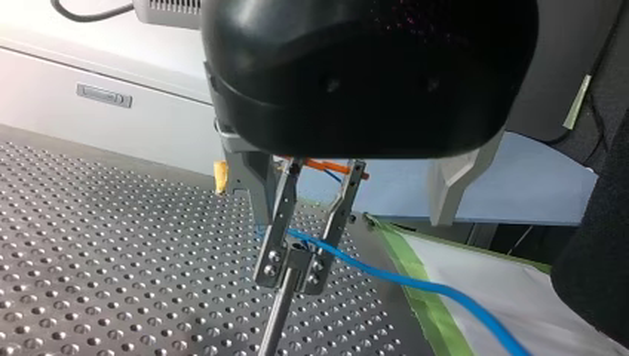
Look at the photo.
closest to cam between the pale sheet at x=519, y=318 and the thin upright post at x=275, y=324?
A. the pale sheet
B. the thin upright post
=> B
How far into the scene is the spot at pixel x=484, y=337, counting from the camera?
A. 11.0 in
B. 17.2 in
=> B
Which one is farther, camera-wise: the spot at pixel x=122, y=85 or the spot at pixel x=195, y=254?
A. the spot at pixel x=195, y=254
B. the spot at pixel x=122, y=85
=> B
which of the spot at pixel x=588, y=193 and the spot at pixel x=55, y=306 does the camera see from farther away
A. the spot at pixel x=55, y=306
B. the spot at pixel x=588, y=193
=> B
Depth reading at the spot at pixel x=184, y=138?
A. 68.7 in
B. 41.9 in
=> B
